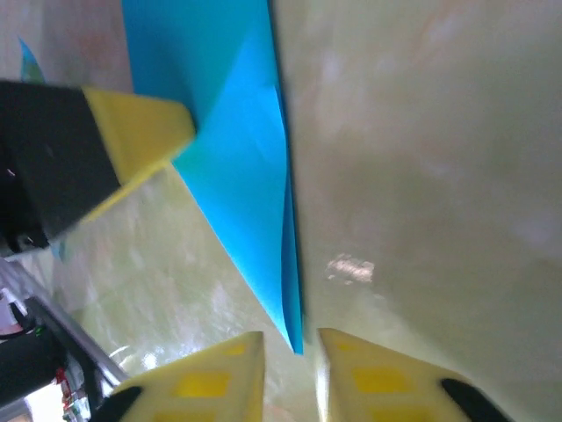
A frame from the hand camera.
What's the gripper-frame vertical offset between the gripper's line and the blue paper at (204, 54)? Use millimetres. up: 72 millimeters
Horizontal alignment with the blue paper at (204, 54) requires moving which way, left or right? left
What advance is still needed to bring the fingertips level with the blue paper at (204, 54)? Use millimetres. 80 millimeters
